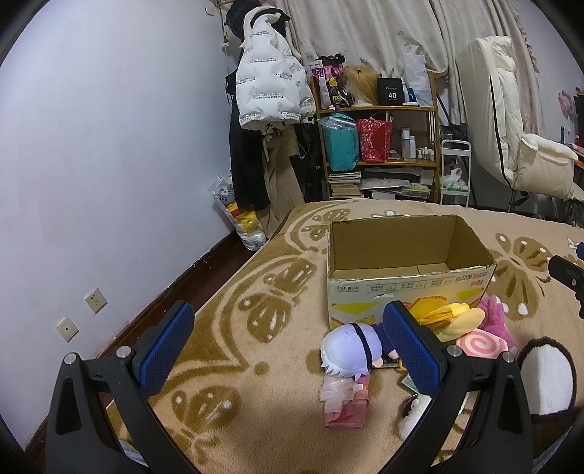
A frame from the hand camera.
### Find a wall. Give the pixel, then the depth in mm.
(110, 163), 715 mm

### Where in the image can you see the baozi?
This photo doesn't show any baozi.

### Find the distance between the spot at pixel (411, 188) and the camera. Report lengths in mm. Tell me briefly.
Around 1180 mm.

